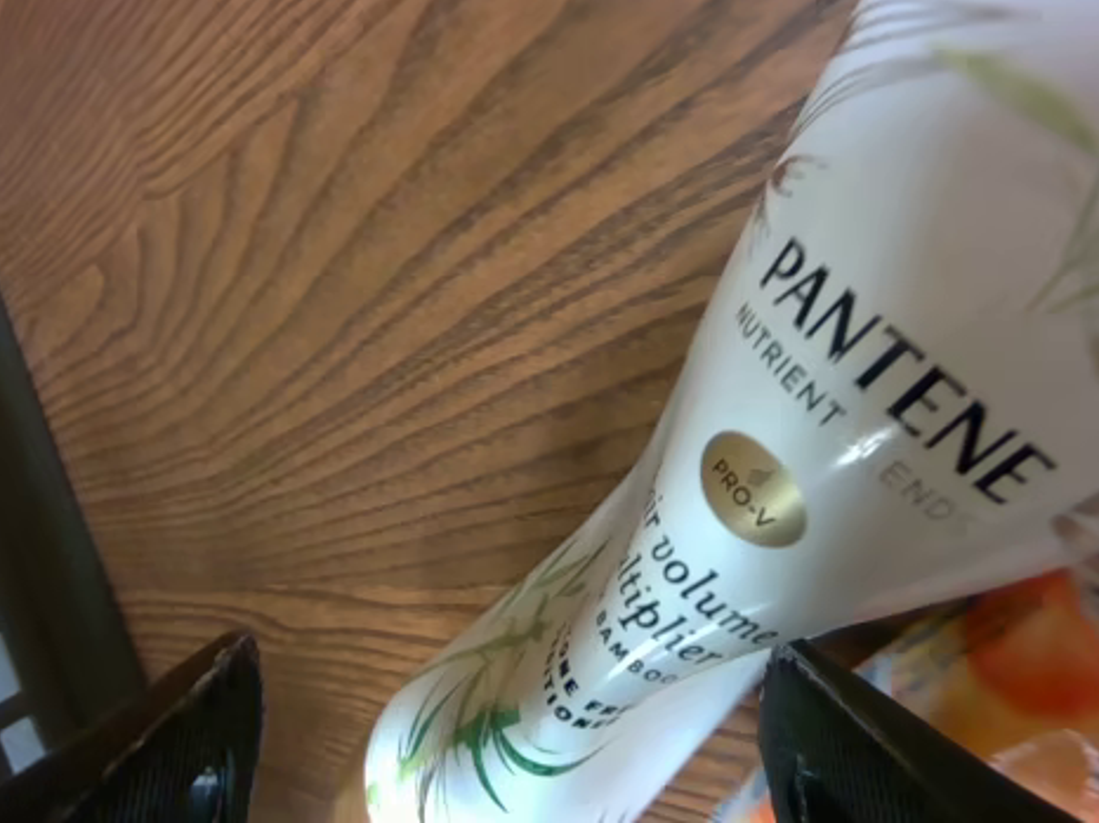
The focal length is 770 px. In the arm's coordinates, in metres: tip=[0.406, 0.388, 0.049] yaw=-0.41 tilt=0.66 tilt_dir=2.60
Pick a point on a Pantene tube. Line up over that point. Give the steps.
Pantene tube: at (968, 406)
Spot straight below the gripper: (528, 656)
Error right in the image ≈ 0.041 m
Error up in the image ≈ 0.044 m
Image right, in the arm's axes = (cos(yaw), sin(yaw)) = (cos(-0.41), sin(-0.41)) = (0.917, -0.399)
Image up, in the arm's axes = (-sin(yaw), cos(yaw)) = (0.399, 0.917)
Move = error right × image right + error up × image up = 0.041 × (0.917, -0.399) + 0.044 × (0.399, 0.917) = (0.055, 0.024) m
Target = tip + move = (0.406, 0.388) + (0.055, 0.024) = (0.461, 0.412) m
Length of the move = √(0.055² + 0.024²) = 0.060 m
Lined up before moving (within 0.02 m)? 0.060 ≥ 0.02, so no
